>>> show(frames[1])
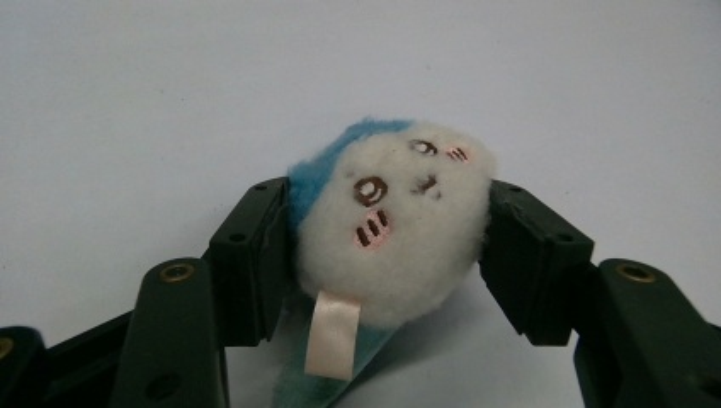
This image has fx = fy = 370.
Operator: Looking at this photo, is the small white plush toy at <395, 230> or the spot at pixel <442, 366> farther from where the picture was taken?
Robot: The spot at pixel <442, 366>
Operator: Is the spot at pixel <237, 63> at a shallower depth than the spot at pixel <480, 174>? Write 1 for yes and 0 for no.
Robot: 0
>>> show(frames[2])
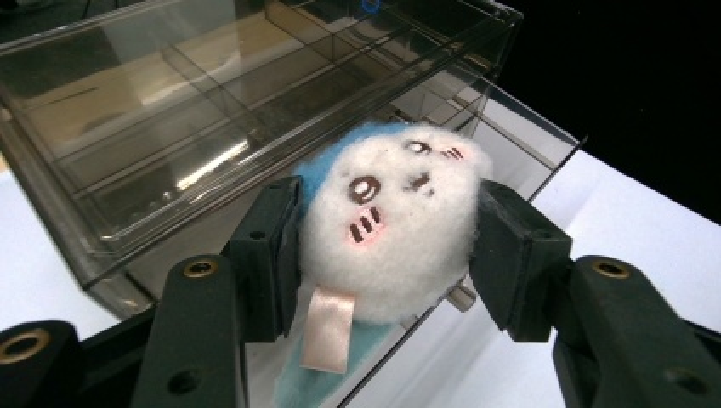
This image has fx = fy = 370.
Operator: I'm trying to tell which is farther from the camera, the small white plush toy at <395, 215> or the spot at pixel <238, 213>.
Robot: The spot at pixel <238, 213>
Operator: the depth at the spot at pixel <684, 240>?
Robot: About 9.8 inches
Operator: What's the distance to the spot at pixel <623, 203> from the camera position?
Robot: About 10.4 inches
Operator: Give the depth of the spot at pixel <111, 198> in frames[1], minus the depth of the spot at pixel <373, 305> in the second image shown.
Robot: 1.4 inches
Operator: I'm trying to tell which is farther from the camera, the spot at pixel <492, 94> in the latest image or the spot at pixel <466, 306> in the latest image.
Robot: The spot at pixel <492, 94> in the latest image
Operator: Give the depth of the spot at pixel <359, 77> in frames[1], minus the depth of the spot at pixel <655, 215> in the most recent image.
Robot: -4.3 inches
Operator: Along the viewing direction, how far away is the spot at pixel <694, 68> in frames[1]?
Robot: About 7.4 inches
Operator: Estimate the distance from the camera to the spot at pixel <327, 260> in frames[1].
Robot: About 2.9 inches
